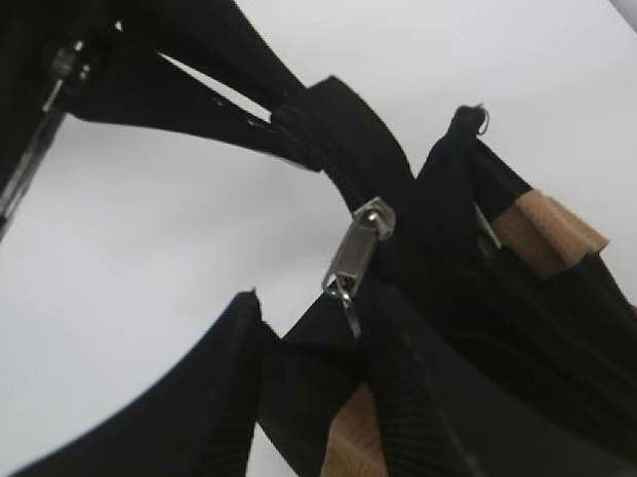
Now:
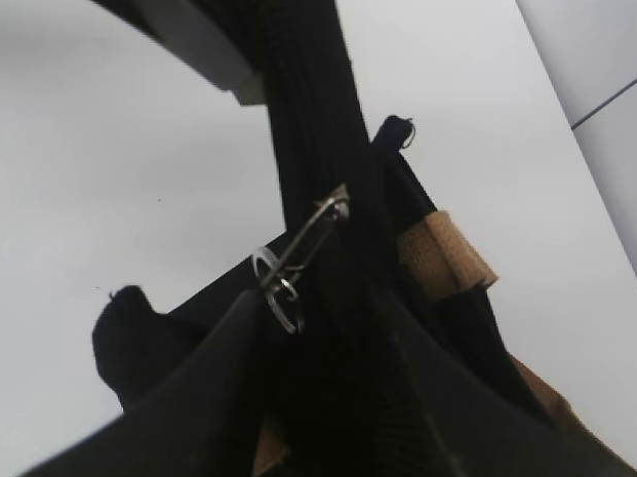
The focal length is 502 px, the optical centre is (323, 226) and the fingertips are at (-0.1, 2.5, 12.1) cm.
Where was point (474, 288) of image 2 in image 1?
[582, 262]
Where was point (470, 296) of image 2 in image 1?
[578, 270]
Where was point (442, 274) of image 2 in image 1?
[546, 252]
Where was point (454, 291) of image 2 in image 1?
[562, 269]
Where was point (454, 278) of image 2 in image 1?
[558, 256]
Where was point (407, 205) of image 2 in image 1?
[496, 190]
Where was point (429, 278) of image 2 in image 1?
[535, 257]
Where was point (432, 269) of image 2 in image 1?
[535, 248]
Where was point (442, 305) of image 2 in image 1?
[553, 281]
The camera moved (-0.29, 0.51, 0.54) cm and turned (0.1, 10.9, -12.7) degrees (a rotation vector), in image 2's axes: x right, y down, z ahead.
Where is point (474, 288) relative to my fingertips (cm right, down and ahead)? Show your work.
In image 1: (582, 262)
Lens distortion: small, but the point shifts too little to triangulate reliably
Estimated depth ~ 15.7 cm
Right of the camera = (x - centre x) * depth / focal length = (474 - 323) * 15.7 / 502 = 4.7 cm
Down from the camera = (y - centre y) * depth / focal length = (288 - 226) * 15.7 / 502 = 1.9 cm
From the fingertips = (right, down, depth) - fingertips = (4.7, 1.9, 15.7) - (-0.1, 2.5, 12.1) = (4.8, -0.6, 3.6) cm
Between the fingers? no
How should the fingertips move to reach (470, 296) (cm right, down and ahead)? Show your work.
In image 1: (578, 270)
Lens distortion: small, but the point shifts too little to triangulate reliably
Estimated depth ~ 15.8 cm
Right of the camera = (x - centre x) * depth / focal length = (470 - 323) * 15.8 / 502 = 4.6 cm
Down from the camera = (y - centre y) * depth / focal length = (296 - 226) * 15.8 / 502 = 2.2 cm
From the fingertips = (right, down, depth) - fingertips = (4.6, 2.2, 15.8) - (-0.1, 2.5, 12.1) = (4.7, -0.3, 3.7) cm
Between the fingers? no
